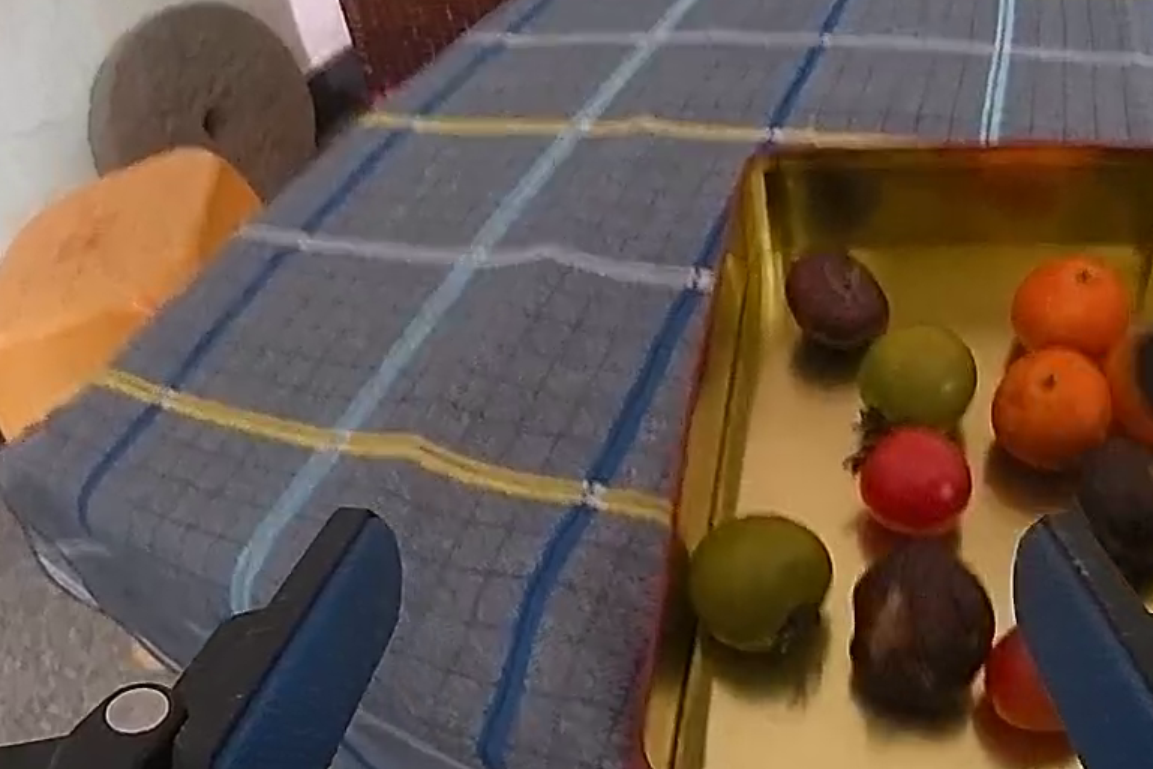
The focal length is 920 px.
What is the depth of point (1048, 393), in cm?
25.4
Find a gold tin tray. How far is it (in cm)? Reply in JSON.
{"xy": [769, 766], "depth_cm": 20.7}
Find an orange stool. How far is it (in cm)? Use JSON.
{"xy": [95, 266], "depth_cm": 73.9}
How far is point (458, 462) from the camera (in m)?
0.299
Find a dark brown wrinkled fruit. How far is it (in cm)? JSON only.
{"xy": [927, 625], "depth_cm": 20.7}
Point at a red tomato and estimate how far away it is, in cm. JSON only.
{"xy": [910, 483], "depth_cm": 24.3}
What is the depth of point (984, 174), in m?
0.328
